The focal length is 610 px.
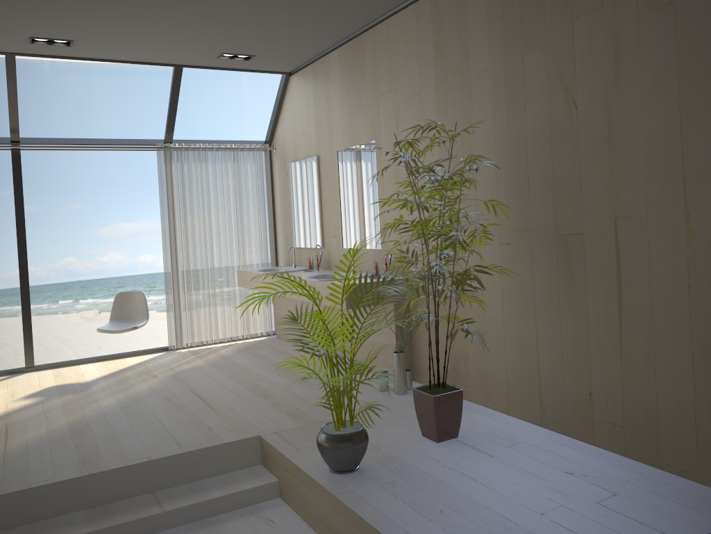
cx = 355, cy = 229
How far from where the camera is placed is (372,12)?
179 inches

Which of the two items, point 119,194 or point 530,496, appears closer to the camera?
point 530,496

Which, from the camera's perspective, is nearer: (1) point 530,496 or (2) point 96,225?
(1) point 530,496

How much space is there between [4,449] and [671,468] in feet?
11.8

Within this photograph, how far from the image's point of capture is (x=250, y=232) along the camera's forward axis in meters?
6.58

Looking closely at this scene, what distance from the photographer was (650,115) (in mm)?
2774

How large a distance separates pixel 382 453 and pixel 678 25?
96.8 inches

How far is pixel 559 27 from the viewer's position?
3198 mm

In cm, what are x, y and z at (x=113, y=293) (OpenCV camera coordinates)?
(-613, 159, 1557)

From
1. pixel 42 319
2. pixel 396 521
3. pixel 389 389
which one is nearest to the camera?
pixel 396 521

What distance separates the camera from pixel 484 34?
3704mm

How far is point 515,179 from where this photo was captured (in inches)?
140

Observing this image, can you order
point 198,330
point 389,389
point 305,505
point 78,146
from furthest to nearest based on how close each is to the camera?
1. point 198,330
2. point 78,146
3. point 389,389
4. point 305,505

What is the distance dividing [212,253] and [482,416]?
360 cm

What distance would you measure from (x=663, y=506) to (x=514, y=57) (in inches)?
92.6

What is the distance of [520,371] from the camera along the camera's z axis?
3.60 m

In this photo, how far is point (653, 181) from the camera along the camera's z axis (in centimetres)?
279

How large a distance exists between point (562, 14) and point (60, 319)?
48.8 ft

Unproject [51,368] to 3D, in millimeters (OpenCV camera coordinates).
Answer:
(-2836, 1294, 5739)

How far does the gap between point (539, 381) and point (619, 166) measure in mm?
1292

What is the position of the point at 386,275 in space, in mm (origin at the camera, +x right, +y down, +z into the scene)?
(161, 238, 3210)

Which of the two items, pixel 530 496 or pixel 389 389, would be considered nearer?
pixel 530 496

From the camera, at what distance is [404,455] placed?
318 centimetres
